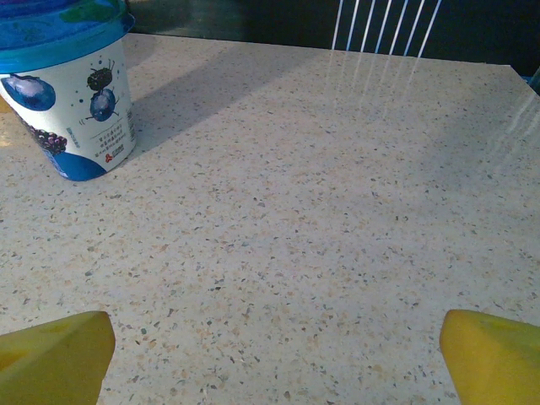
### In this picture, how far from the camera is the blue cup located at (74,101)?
0.191 m

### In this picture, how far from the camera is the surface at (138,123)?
0.288 m

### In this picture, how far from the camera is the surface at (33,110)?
0.181 m

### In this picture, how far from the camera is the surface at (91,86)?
0.194 m

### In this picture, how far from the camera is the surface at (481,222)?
0.231 m

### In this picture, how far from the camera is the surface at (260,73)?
0.363 m

